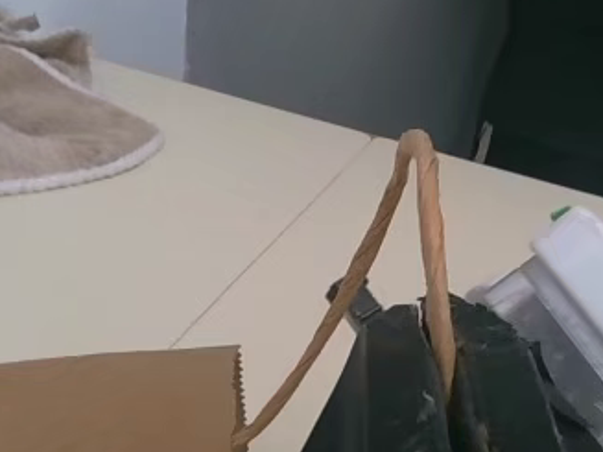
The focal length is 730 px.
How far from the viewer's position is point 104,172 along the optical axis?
560 mm

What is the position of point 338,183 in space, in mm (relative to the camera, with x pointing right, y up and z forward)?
(31, 34, 595)

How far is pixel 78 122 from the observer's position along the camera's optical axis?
1.981ft

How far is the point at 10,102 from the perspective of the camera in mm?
591

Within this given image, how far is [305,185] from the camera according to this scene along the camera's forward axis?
1.920 feet

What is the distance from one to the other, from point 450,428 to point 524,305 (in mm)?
85

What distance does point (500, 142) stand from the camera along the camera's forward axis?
2.882ft

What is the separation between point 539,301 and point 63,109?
53.3cm

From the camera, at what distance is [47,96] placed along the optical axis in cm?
61.2

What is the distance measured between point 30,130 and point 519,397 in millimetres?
570

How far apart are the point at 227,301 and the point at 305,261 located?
0.232 ft

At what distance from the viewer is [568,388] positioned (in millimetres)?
141

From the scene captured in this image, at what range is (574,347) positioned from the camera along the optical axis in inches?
5.50

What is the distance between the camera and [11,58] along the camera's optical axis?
608 mm

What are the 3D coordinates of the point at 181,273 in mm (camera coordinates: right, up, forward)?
(-74, -30, 463)

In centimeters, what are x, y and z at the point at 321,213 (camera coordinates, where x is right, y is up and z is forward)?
(1.6, 0.9, 54.8)
